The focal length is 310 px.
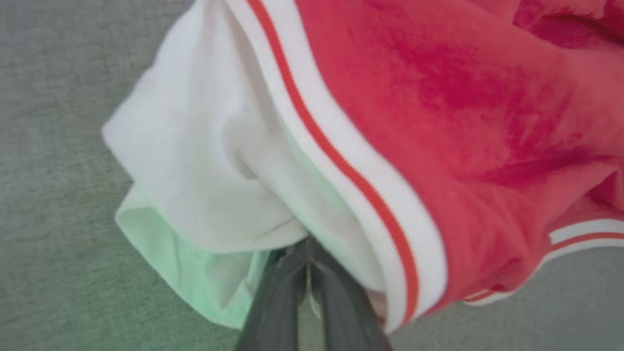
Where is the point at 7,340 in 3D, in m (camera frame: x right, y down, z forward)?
(-0.095, 0.052, 0.091)

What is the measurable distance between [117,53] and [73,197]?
5.1 cm

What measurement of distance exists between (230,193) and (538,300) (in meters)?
0.164

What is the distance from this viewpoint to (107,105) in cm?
10.0

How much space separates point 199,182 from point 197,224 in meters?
0.012

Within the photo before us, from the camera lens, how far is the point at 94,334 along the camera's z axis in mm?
98

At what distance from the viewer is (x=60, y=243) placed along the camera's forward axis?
94 millimetres

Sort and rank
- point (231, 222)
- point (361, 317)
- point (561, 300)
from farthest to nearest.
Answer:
1. point (561, 300)
2. point (231, 222)
3. point (361, 317)

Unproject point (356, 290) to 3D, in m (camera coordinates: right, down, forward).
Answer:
(0.010, 0.025, 0.069)

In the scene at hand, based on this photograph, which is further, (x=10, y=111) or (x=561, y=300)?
(x=561, y=300)

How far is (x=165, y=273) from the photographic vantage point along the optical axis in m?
0.099

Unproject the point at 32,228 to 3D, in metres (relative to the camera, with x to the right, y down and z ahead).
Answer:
(-0.088, 0.017, 0.092)

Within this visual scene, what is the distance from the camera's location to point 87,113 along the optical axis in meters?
0.098

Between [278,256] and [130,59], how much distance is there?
85 millimetres

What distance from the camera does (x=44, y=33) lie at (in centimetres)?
9.6

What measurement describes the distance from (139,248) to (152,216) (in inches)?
0.46

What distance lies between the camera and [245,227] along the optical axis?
8.5 centimetres

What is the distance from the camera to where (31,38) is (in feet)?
0.312

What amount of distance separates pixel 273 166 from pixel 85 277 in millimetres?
74

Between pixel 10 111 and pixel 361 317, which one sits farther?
pixel 10 111

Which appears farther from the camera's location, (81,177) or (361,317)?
(81,177)

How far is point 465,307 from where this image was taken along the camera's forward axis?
0.139 meters

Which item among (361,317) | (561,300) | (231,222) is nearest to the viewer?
(361,317)
